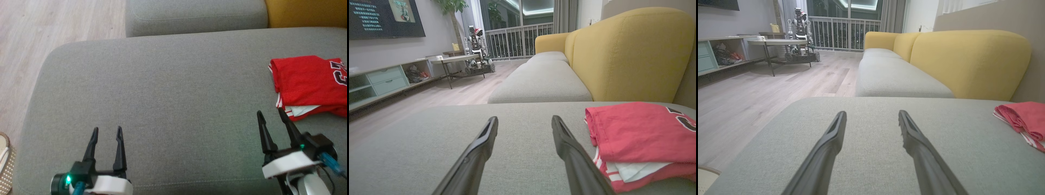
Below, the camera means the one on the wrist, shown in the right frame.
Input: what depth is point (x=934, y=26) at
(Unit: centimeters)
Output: 172.7 cm.
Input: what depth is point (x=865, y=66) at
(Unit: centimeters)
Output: 111.0 cm.
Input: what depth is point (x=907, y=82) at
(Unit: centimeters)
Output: 76.7 cm.
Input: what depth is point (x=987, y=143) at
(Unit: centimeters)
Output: 30.3 cm.
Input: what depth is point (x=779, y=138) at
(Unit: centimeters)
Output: 30.2 cm.
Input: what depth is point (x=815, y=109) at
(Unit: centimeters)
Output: 41.2 cm.
